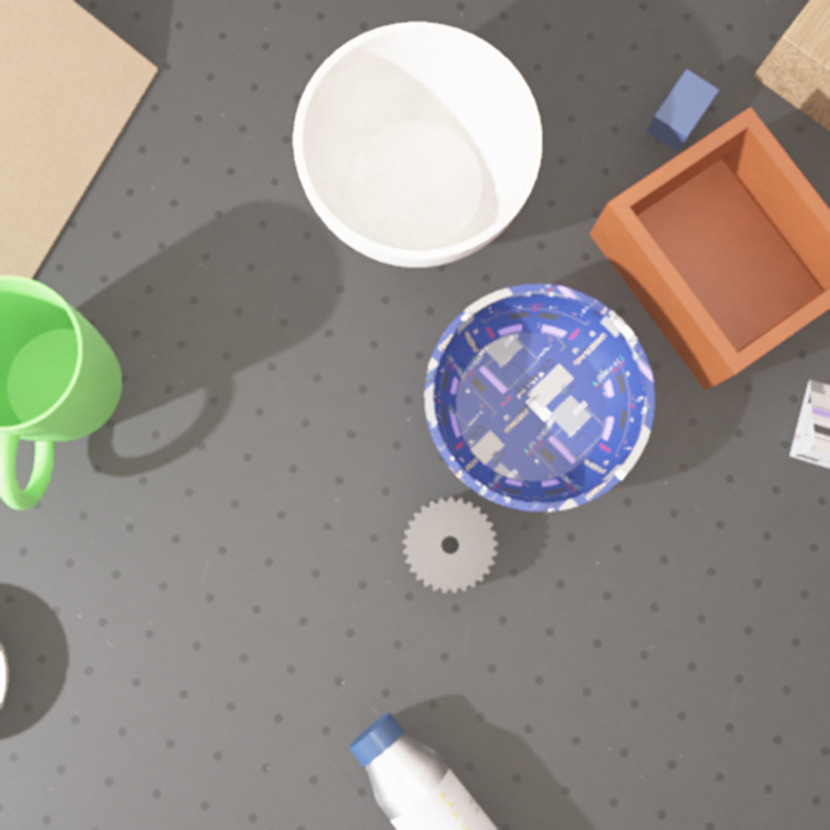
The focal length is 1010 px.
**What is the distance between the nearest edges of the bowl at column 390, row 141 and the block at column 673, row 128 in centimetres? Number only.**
9

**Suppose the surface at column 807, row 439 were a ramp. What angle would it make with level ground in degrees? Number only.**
89

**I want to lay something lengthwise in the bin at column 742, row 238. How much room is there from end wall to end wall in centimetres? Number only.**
10

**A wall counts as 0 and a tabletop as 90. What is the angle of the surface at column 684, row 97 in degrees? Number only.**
90

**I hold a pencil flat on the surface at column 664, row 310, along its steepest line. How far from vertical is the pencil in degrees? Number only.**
0

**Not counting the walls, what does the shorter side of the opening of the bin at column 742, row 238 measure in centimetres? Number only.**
9

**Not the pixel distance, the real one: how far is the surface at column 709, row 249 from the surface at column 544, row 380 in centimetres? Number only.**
13

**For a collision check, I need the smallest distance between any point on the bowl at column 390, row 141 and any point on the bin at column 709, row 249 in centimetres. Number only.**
5

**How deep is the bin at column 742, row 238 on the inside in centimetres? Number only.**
5

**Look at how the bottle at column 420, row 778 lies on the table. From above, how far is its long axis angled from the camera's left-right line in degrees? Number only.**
51

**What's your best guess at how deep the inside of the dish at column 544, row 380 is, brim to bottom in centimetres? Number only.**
4

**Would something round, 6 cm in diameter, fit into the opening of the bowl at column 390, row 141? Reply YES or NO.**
YES

